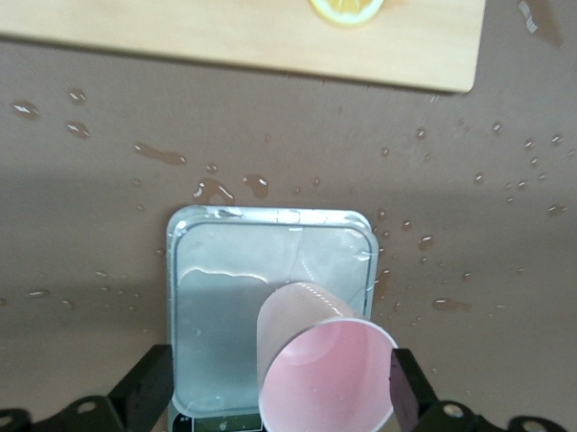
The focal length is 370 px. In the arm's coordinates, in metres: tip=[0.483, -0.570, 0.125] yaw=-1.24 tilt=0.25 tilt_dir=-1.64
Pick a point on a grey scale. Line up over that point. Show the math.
Grey scale: pixel (227, 282)
Where the gripper would land: (274, 343)
Offset right in the image ≈ -0.021 m
Offset up in the image ≈ 0.013 m
Image right, in the arm's axes = (cos(yaw), sin(yaw)) = (cos(-1.24), sin(-1.24)) = (0.325, -0.946)
Image up, in the arm's axes = (-sin(yaw), cos(yaw)) = (0.946, 0.325)
Move = offset right × image right + offset up × image up = -0.021 × (0.325, -0.946) + 0.013 × (0.946, 0.325) = (0.005, 0.024) m
New position = tip + move = (0.483, -0.570) + (0.005, 0.024) = (0.488, -0.546) m
Length of the move = √(0.005² + 0.024²) = 0.025 m
Lined up before moving (within 0.02 m)? 0.025 ≥ 0.02, so no
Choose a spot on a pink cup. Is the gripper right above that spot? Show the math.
Pink cup: pixel (327, 381)
Where the gripper would land: (274, 343)
Offset right in the image ≈ 0.036 m
Offset up in the image ≈ -0.045 m
Image right, in the arm's axes = (cos(yaw), sin(yaw)) = (cos(-1.24), sin(-1.24)) = (0.325, -0.946)
Image up, in the arm's axes = (-sin(yaw), cos(yaw)) = (0.946, 0.325)
Move = offset right × image right + offset up × image up = 0.036 × (0.325, -0.946) + (-0.045) × (0.946, 0.325) = (-0.031, -0.049) m
New position = tip + move = (0.483, -0.570) + (-0.031, -0.049) = (0.452, -0.619) m
Length of the move = √((-0.031)² + (-0.049)²) = 0.058 m
Lined up (within 0.02 m)? 0.058 ≥ 0.02, so no
